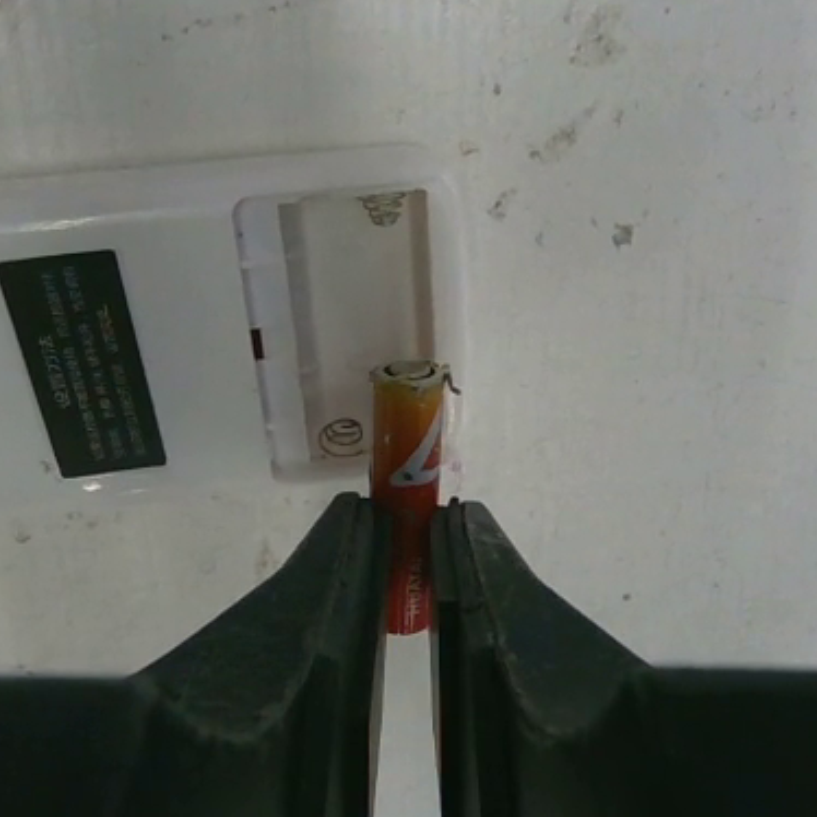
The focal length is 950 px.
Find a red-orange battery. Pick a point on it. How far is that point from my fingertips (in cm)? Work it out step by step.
Where the fingertips would meet: pixel (406, 521), depth ≈ 14.9 cm
Red-orange battery: pixel (409, 383), depth ≈ 13.3 cm
Forward = object depth - fingertip depth = 13.3 - 14.9 = -1.6 cm
Right of the fingertips ≈ 0.1 cm
Down from the fingertips ≈ -2.1 cm
Total distance = √(forward² + right² + down²) = √((-1.6)² + 0.1² + (-2.1)²) = 2.6 cm
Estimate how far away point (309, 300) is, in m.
0.15
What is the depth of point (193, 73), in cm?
14.2
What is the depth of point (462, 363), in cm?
16.8
